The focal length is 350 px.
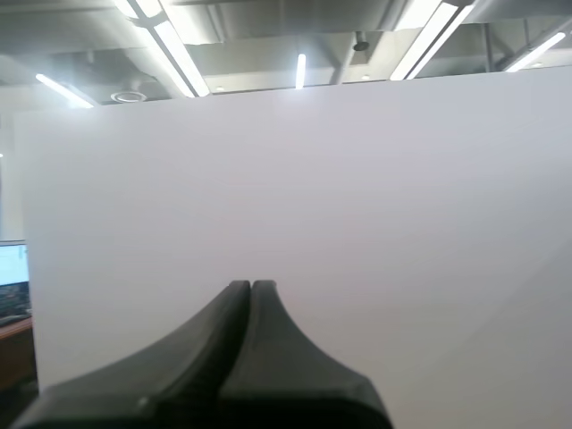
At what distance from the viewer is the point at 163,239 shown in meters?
0.629

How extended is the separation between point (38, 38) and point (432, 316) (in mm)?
3129

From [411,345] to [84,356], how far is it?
0.591 metres

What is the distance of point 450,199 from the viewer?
2.043 feet

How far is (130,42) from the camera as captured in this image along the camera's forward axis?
102.47 inches

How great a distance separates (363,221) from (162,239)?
0.364m

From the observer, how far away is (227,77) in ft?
13.517

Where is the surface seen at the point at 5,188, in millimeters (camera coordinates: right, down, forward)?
(-2755, -245, 3308)

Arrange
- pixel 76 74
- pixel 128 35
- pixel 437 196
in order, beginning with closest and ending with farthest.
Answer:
pixel 437 196 → pixel 128 35 → pixel 76 74

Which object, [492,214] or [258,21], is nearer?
[492,214]

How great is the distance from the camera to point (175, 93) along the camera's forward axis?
3.784 m

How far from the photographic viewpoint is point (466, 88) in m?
0.622

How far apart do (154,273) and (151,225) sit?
3.39 inches

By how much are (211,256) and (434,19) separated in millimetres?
2530

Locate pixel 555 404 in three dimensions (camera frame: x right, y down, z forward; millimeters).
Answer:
(469, 340, 615)

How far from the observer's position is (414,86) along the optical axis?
622 mm

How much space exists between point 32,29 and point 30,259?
8.435ft

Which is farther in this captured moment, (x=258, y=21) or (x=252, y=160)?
(x=258, y=21)

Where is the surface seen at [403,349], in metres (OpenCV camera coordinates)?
(0.199, 0.243, 0.619)

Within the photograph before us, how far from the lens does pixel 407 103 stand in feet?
2.043

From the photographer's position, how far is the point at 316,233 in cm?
62.3

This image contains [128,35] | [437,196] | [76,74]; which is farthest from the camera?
[76,74]

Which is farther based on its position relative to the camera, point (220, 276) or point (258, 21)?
point (258, 21)
